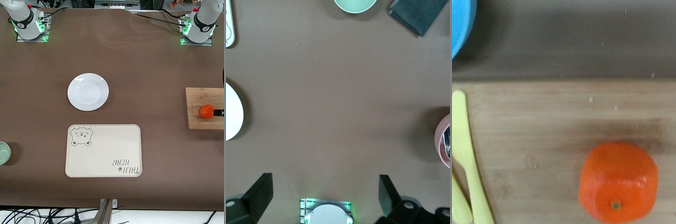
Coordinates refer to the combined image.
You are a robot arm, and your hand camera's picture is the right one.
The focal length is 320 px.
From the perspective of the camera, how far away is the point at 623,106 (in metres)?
0.285

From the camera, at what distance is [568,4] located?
27.3cm

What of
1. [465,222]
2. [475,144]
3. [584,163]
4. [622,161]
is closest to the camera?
[622,161]

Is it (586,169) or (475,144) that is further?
(475,144)

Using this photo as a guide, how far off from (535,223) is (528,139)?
0.106m

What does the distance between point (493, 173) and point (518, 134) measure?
54mm

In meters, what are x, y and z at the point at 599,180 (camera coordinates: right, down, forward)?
(0.029, 0.057, 0.259)

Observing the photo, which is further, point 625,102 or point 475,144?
point 475,144

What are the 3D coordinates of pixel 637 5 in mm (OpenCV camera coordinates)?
(62, -90, 264)

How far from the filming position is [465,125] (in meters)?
0.313

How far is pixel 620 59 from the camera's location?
0.283 meters

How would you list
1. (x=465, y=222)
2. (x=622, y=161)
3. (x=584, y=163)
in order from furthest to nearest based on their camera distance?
(x=465, y=222)
(x=584, y=163)
(x=622, y=161)

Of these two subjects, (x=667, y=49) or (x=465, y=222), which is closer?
(x=667, y=49)

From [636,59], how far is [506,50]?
0.383ft

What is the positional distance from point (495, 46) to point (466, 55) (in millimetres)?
28

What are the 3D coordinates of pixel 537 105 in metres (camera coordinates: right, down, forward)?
(-0.023, -0.006, 0.298)

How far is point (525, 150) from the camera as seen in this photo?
0.318 metres

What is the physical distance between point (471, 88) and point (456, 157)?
74 mm

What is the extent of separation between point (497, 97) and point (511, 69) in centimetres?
2.9

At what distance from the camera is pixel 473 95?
11.95 inches

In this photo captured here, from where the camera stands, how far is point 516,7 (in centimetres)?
28.1

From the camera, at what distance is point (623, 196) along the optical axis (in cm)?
25.6

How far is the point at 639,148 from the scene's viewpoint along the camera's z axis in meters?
0.284
